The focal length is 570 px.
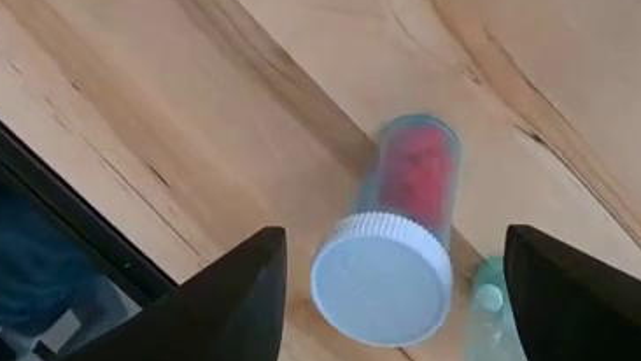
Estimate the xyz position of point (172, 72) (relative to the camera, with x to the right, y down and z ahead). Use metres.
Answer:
(-0.042, -0.031, 0.165)

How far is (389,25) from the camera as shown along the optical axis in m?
0.137

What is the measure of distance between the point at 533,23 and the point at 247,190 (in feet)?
0.312

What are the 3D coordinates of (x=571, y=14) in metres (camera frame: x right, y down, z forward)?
(0.056, -0.037, 0.122)

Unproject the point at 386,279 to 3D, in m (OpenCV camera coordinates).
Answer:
(0.014, 0.020, 0.117)

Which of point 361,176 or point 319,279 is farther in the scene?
point 361,176

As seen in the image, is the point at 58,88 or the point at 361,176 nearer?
the point at 361,176

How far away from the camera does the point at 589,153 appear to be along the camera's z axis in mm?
135

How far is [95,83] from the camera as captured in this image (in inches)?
6.94

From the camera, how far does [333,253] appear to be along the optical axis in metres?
0.118

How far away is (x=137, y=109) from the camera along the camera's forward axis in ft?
0.577

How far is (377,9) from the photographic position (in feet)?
0.447

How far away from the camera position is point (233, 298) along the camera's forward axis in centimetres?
7.6

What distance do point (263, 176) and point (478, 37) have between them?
7.5 cm

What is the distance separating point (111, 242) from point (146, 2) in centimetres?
9.0

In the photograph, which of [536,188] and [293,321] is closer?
[536,188]

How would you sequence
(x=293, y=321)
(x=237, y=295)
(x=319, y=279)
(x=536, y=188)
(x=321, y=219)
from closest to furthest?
1. (x=237, y=295)
2. (x=319, y=279)
3. (x=536, y=188)
4. (x=321, y=219)
5. (x=293, y=321)

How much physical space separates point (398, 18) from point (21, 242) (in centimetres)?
49.2

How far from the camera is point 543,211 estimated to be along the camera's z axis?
14.5cm

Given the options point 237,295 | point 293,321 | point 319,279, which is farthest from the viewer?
point 293,321

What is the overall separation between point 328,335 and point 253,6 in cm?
11.2

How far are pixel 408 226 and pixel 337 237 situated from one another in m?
0.015

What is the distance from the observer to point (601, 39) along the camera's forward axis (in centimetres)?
12.2
